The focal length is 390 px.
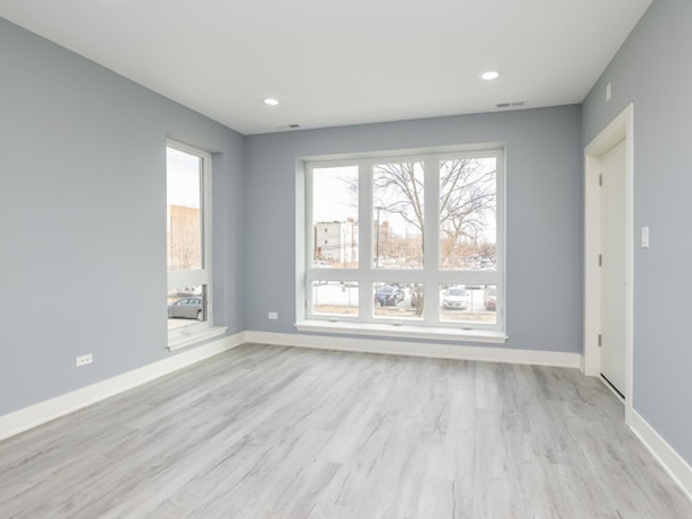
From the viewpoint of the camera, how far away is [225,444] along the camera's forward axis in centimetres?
246

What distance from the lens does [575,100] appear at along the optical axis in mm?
3706

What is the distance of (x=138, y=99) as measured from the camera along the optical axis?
3.60 m

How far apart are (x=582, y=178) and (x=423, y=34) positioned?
2.25 meters

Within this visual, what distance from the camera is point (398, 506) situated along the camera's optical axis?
181 cm

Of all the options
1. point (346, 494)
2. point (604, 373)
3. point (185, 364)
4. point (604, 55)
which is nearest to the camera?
point (346, 494)

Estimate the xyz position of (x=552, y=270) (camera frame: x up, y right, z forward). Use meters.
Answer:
(-0.11, 2.18, 3.95)

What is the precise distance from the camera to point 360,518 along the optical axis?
68.5 inches

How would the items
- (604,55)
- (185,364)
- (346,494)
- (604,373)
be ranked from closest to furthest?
(346,494), (604,55), (604,373), (185,364)

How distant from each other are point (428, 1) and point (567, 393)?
3.12 metres

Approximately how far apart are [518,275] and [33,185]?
4238 mm

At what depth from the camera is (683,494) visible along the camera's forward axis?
1.79 meters

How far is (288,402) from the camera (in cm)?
312

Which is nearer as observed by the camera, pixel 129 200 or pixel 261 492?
pixel 261 492

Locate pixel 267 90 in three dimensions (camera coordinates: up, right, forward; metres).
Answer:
(1.57, -0.72, 3.64)

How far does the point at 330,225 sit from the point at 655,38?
363 cm

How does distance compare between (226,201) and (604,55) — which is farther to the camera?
(226,201)

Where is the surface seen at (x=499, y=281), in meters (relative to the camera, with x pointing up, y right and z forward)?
(-0.25, 1.76, 4.32)

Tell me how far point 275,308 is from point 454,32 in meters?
3.67

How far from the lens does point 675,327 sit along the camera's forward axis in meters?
1.95

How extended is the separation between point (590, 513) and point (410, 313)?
3082mm

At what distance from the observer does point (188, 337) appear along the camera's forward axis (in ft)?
14.0

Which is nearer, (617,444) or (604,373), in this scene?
(617,444)
